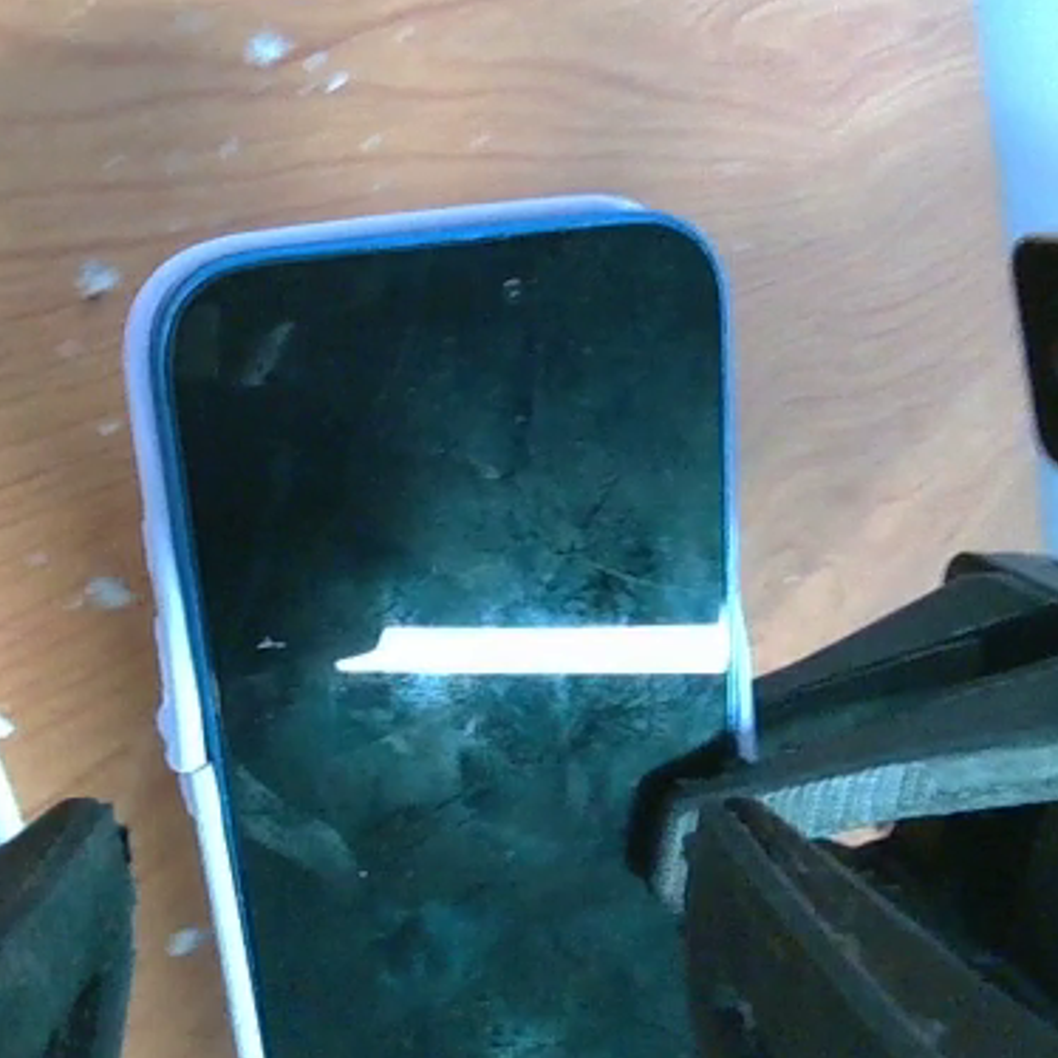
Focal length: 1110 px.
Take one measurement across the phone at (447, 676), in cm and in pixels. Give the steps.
Physical size ≈ 7.7 cm
Edges: (164, 694), (746, 658)
Apparent size = √((746 − 164)² + (694 − 658)²) = 583 px
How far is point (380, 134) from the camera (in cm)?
21.2
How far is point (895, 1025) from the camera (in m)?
0.059
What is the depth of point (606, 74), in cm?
27.6
